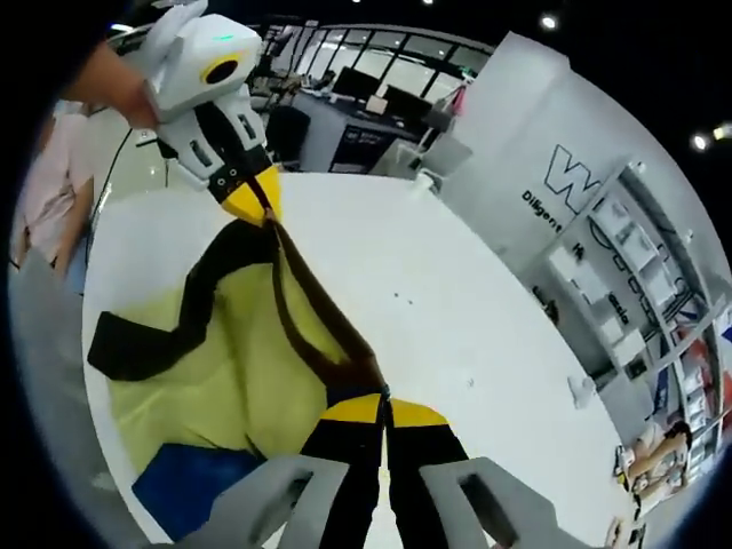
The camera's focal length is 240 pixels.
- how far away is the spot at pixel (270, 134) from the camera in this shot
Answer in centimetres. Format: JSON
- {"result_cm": 207.7}
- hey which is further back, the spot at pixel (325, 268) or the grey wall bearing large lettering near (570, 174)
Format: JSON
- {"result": "grey wall bearing large lettering near (570, 174)"}
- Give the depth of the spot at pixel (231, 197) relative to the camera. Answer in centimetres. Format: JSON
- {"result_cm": 14.4}
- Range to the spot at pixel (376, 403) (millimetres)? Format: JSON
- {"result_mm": 99}
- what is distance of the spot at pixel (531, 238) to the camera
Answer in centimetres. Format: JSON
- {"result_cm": 208.8}
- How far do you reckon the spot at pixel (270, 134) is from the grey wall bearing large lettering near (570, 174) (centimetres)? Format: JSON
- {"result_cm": 312.4}
